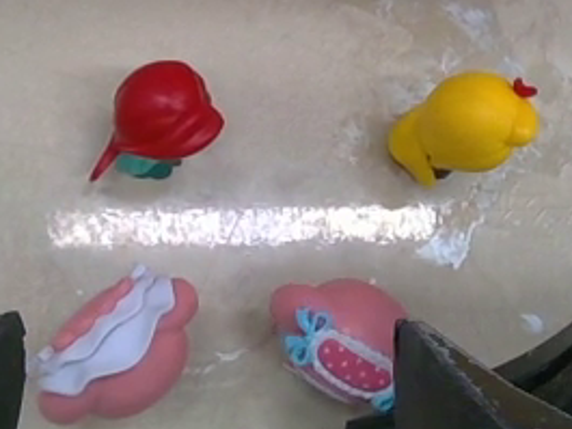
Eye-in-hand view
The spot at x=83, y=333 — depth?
Approximately 9.6 in.

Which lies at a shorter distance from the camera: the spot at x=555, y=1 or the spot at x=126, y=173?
The spot at x=126, y=173 is closest.

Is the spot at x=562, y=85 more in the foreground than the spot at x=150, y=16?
No

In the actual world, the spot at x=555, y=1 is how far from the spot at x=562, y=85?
Just about 1.6 in.

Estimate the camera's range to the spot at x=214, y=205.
About 12.5 in from the camera.

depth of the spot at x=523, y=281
About 13.8 in.

